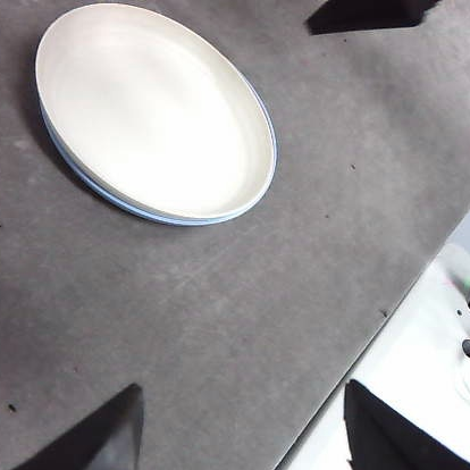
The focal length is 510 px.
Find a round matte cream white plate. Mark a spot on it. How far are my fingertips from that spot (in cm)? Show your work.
Where the fingertips would meet: pixel (249, 397), depth ~ 12.3 cm
Round matte cream white plate: pixel (154, 116), depth ~ 44.3 cm
Forward = object depth - fingertip depth = 44.3 - 12.3 = 32.0 cm
Right of the fingertips ~ -7.9 cm
Down from the fingertips ~ -16.4 cm
Straight-line distance = sqrt(forward**2 + right**2 + down**2) = sqrt(32.0**2 + (-7.9)**2 + (-16.4)**2) = 36.8 cm
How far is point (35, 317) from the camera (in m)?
0.336
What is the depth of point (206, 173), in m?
0.446
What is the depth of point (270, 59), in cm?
55.1
